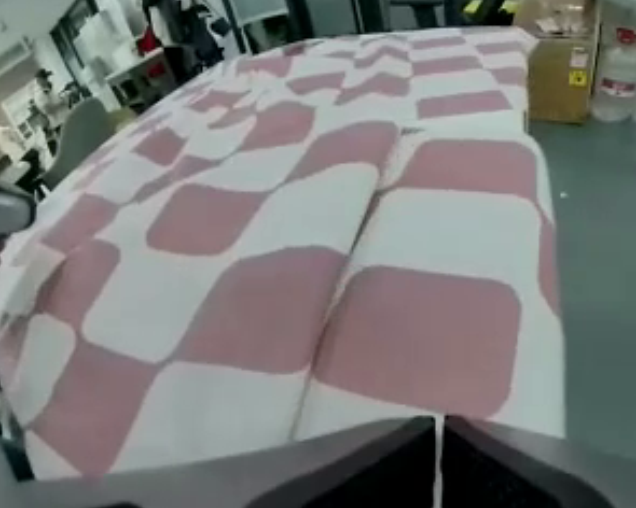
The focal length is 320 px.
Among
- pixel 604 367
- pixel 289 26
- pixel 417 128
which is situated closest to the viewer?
pixel 417 128

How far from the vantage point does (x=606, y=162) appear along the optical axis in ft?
3.541

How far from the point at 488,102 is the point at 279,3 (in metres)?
3.729

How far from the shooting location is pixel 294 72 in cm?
43.9

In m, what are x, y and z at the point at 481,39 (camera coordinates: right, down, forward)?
(0.209, -0.315, 0.375)

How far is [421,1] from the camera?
3.652ft

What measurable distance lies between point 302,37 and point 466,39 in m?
3.304

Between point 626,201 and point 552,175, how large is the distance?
35.0cm

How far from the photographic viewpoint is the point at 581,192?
3.379 feet

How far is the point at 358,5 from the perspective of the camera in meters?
2.542

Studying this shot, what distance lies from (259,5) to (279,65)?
3.620m

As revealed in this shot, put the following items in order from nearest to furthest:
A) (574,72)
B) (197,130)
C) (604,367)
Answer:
1. (197,130)
2. (604,367)
3. (574,72)

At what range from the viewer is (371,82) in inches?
12.55

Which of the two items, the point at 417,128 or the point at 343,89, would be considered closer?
the point at 417,128

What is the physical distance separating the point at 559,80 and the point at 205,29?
325.0 centimetres

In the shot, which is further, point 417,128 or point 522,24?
point 522,24

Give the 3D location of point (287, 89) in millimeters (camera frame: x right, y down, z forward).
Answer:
(-45, -195, 383)

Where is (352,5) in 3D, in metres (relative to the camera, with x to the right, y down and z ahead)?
(0.147, -2.228, 2.571)

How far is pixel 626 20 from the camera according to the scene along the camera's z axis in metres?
1.001

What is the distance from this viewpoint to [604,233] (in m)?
0.868

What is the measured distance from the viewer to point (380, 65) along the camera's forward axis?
36.3 cm

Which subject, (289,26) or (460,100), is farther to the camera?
(289,26)

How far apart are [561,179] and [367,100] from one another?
1.310 meters
